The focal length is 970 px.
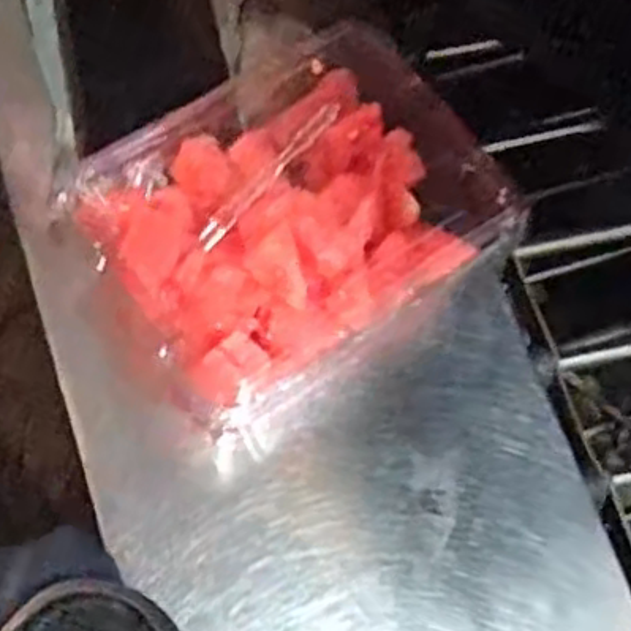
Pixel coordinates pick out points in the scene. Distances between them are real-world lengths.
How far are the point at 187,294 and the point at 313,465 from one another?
98 millimetres

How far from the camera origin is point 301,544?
16.90 inches

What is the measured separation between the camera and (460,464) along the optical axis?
45.1cm

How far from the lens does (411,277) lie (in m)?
0.43

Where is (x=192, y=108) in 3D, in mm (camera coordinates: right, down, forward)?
(-55, -92, 439)

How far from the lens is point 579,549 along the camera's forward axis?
17.70 inches

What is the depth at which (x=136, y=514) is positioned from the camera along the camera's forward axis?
422mm

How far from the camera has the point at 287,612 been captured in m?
0.41

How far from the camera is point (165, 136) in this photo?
0.43 metres

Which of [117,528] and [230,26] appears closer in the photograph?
[117,528]

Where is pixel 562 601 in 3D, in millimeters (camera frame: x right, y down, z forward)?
(110, 128, 437)

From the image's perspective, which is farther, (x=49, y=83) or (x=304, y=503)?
(x=49, y=83)

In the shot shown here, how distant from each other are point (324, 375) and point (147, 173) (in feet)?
0.41

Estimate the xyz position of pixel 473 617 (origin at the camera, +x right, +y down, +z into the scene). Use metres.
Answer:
(0.070, 0.134, 0.429)

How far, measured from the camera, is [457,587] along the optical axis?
0.43 meters

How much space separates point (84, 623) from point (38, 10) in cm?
31.1

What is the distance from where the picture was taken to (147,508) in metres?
0.42

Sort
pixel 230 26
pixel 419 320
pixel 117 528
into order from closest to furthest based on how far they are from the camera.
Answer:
pixel 117 528 → pixel 419 320 → pixel 230 26

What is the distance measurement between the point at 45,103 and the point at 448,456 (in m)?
0.26

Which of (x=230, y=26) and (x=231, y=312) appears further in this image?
(x=230, y=26)

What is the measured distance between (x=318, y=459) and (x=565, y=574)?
122mm

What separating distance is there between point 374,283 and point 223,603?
15.4 cm

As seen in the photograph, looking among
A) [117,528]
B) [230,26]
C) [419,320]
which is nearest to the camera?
[117,528]
